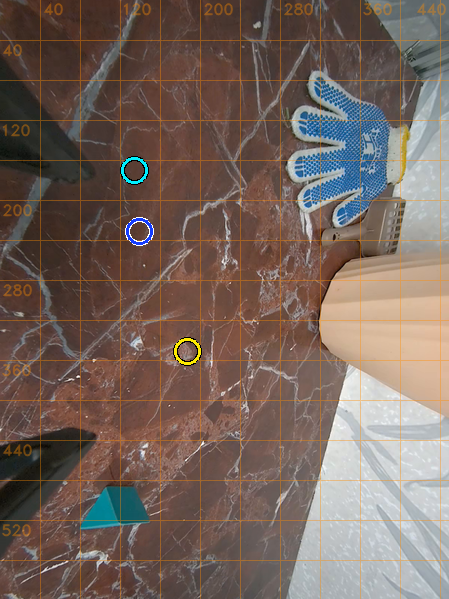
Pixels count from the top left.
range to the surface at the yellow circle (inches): 9.7
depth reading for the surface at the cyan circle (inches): 7.3
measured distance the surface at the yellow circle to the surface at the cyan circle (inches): 6.3
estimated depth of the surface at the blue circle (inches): 7.7
